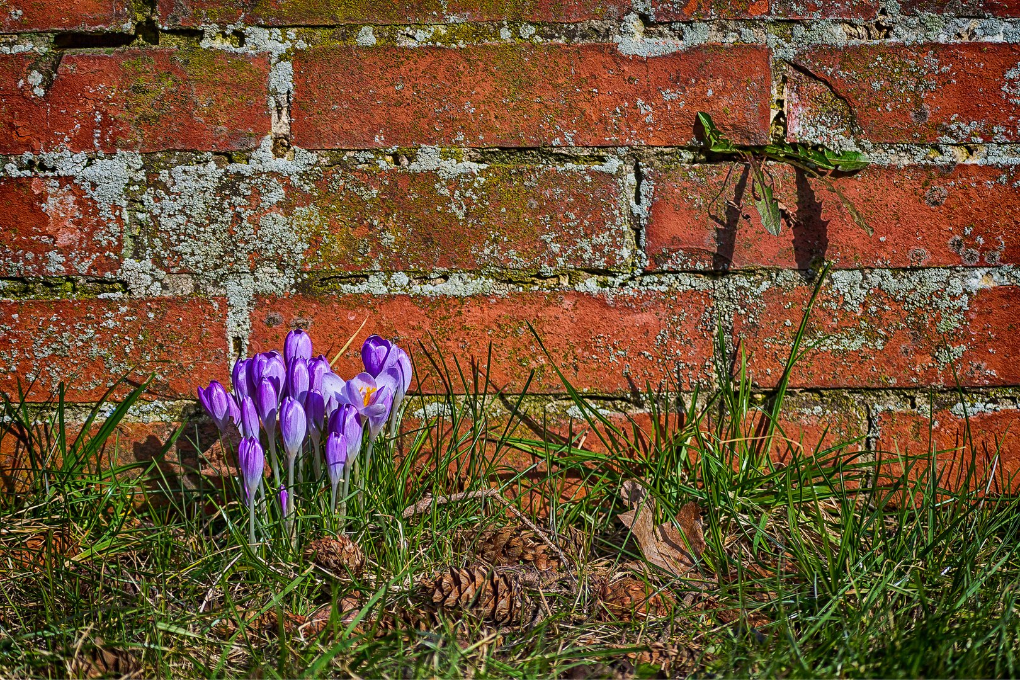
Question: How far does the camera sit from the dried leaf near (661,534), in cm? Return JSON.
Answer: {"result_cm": 42.7}

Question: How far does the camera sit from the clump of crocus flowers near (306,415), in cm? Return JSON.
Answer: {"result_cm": 40.2}

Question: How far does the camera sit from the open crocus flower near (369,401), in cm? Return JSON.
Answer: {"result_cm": 40.3}

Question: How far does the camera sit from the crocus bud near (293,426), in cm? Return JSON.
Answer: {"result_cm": 39.2}

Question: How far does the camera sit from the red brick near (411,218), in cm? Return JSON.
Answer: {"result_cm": 45.8}

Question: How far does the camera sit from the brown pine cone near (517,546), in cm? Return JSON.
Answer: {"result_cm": 42.4}

